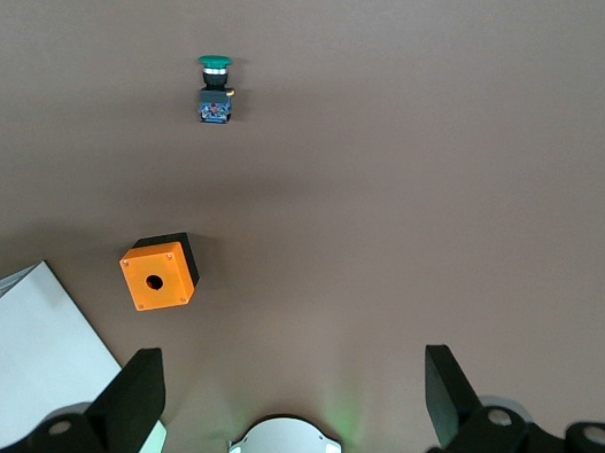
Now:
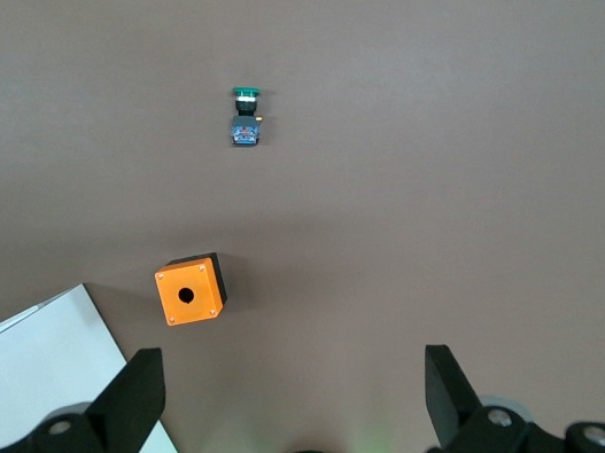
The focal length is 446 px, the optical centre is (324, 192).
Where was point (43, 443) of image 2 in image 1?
on the gripper
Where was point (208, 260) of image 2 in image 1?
[177, 245]
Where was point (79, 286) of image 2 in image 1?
[41, 264]
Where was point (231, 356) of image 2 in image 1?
[205, 331]
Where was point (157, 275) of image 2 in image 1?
[122, 262]
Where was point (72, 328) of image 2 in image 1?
[35, 313]
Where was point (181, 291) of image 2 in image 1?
[149, 278]
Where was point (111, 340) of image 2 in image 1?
[80, 315]
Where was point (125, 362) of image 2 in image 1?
[96, 336]
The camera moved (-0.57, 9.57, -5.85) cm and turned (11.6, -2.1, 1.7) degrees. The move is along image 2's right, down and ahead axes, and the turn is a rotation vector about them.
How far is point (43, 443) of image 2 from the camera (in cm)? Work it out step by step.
Match in image 1: it moves with the camera, so can't triangulate
Depth ≈ 9.8 cm
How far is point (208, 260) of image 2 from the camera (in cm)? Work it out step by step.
Match in image 1: (177, 245)
Lens distortion: small
Without the rotation = (177, 245) rotated by (-11.6, 2.1, -1.7) degrees = (192, 343)
Parallax in y = 343 - 260 = 83 px
Pixels from centre = 343 - 192 = 151 px
Depth = (focal length × move down - pixels from centre × move ahead) / parallax = (446 × 9.57 - 151 × (-5.85)) / 83 = (4268.22 - (-883.35)) / 83 = 5151.57 / 83 = 62.1 cm
